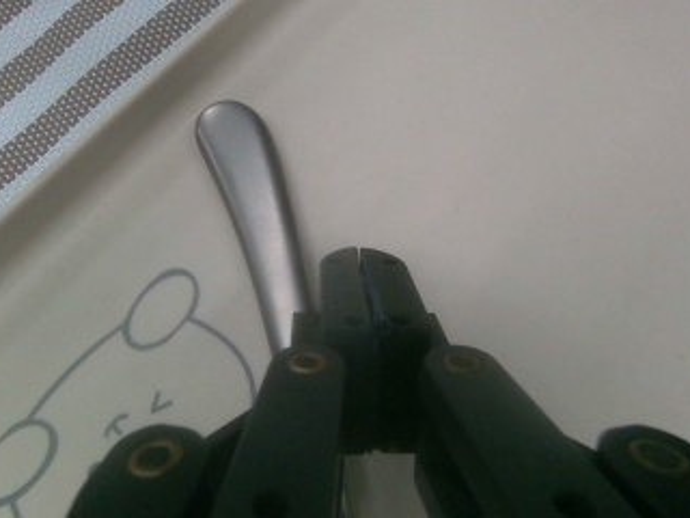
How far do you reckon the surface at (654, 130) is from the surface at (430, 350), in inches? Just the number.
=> 4.2
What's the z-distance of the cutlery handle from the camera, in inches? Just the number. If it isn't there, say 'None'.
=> 4.6
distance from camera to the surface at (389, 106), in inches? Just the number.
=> 5.1
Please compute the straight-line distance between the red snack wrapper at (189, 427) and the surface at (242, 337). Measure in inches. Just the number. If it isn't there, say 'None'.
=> None
